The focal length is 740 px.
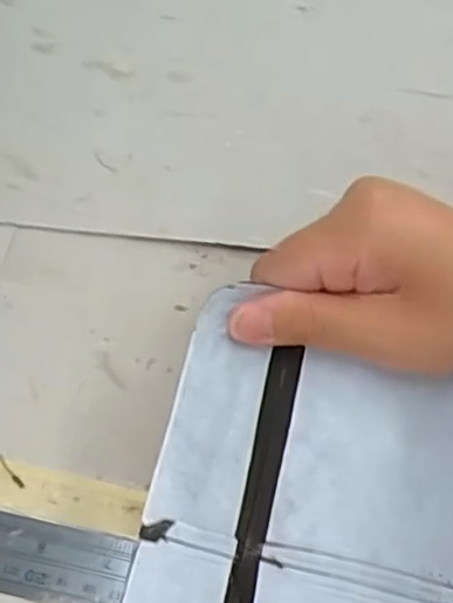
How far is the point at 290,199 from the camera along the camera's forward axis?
0.341m

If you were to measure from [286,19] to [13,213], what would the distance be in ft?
0.554

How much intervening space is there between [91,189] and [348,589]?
20.6 centimetres

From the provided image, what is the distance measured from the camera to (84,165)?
347 millimetres

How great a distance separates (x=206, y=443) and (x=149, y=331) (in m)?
0.079

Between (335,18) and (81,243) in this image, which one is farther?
(335,18)

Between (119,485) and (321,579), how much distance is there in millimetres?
89

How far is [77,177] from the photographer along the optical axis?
0.346 m

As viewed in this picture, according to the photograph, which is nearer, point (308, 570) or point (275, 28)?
point (308, 570)

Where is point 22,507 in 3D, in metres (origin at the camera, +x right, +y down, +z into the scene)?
(-0.078, 0.079, 0.274)

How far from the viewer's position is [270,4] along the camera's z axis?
0.397 metres

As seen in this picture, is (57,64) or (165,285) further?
(57,64)

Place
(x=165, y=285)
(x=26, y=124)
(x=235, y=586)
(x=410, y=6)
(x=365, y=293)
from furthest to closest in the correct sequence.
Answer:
(x=410, y=6) → (x=26, y=124) → (x=165, y=285) → (x=365, y=293) → (x=235, y=586)

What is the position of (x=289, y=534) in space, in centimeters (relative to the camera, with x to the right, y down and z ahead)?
(2.1, 7.7, 23.7)

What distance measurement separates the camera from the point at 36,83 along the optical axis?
36.9 centimetres

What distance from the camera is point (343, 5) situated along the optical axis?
39.6 cm

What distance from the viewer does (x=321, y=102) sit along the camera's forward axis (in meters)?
0.368

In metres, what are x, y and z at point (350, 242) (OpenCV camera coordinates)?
(0.041, -0.018, 0.249)

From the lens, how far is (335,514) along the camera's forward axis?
243mm

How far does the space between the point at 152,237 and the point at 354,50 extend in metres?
0.143

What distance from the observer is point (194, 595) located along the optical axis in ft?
0.740

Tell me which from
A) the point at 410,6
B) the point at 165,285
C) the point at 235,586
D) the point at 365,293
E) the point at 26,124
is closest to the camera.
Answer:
the point at 235,586

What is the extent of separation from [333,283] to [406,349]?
34 millimetres
